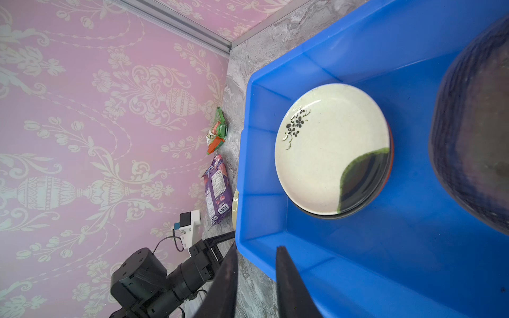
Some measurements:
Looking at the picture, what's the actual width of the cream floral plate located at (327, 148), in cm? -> 14.9 cm
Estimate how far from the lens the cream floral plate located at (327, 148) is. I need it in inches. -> 9.3 in
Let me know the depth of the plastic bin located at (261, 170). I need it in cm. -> 28.3 cm
